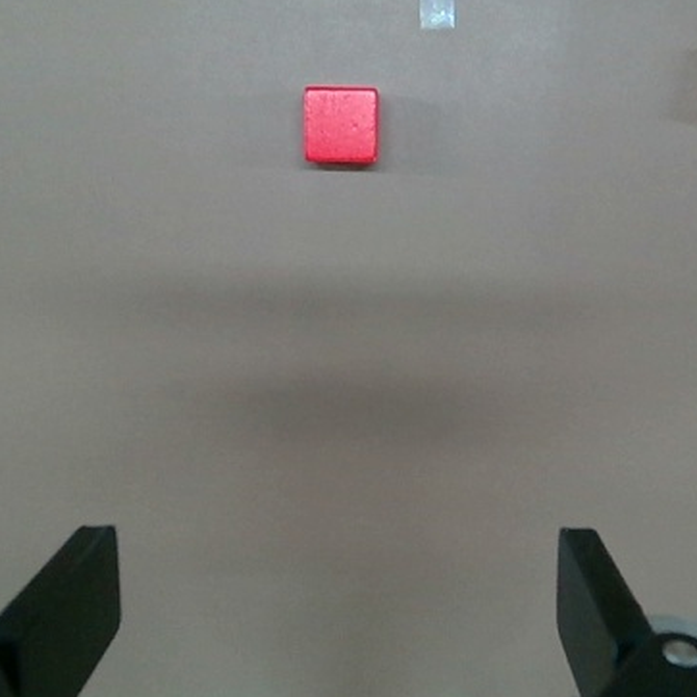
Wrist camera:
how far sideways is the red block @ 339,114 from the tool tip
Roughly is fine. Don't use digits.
Left: two centimetres
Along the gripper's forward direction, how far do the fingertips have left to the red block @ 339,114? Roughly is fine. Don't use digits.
Thirty-four centimetres
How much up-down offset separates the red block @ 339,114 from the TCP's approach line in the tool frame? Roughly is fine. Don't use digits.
Up: thirteen centimetres
